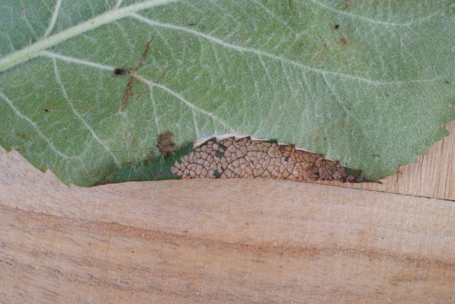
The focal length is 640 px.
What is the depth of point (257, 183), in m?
0.072
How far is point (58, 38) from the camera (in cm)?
6.7
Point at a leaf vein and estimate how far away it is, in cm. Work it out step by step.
Location: (256, 51)
Opposite edges: (129, 15), (400, 83)
Apparent span = sqrt((400 - 129)**2 + (83 - 15)**2) = 279 px
Real span ~ 2.9 cm
Distance = focal length * real span / apparent span = 640 * 2.9 / 279 = 6.7 cm
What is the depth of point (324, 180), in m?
0.070
